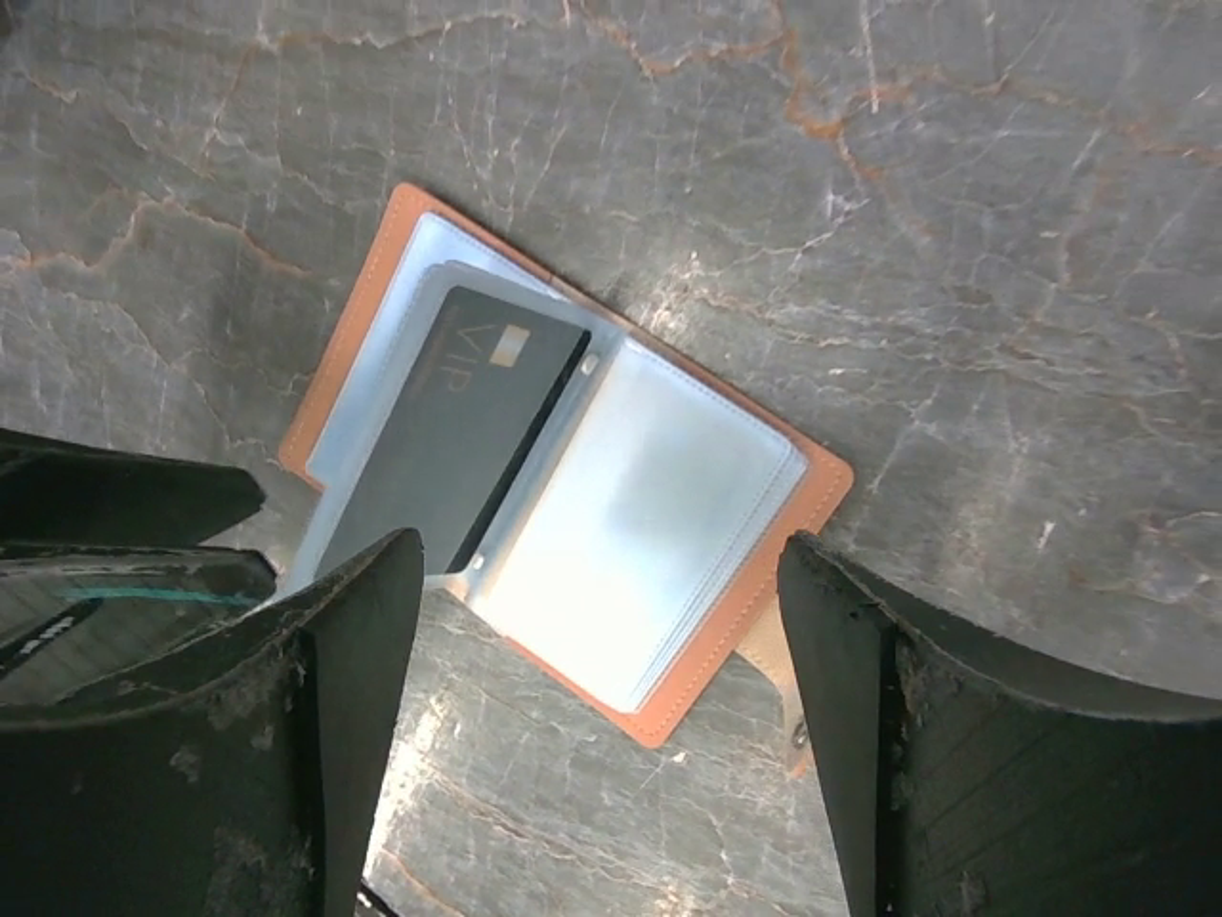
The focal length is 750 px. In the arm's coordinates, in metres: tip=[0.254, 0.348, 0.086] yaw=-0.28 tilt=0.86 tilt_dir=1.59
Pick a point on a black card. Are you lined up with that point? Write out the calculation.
Black card: pixel (449, 449)
Going straight down, the gripper lands at: (671, 507)
Offset right in the picture ≈ -0.055 m
Offset up in the picture ≈ 0.017 m
Picture right, in the arm's axes = (cos(yaw), sin(yaw)) = (cos(-0.28), sin(-0.28)) = (0.961, -0.276)
Picture up, in the arm's axes = (-sin(yaw), cos(yaw)) = (0.276, 0.961)
Move = offset right × picture right + offset up × picture up = -0.055 × (0.961, -0.276) + 0.017 × (0.276, 0.961) = (-0.048, 0.032) m
New position = tip + move = (0.254, 0.348) + (-0.048, 0.032) = (0.206, 0.380) m
Distance to move = √((-0.048)² + 0.032²) = 0.058 m
Lined up (within 0.02 m)? 0.058 ≥ 0.02, so no
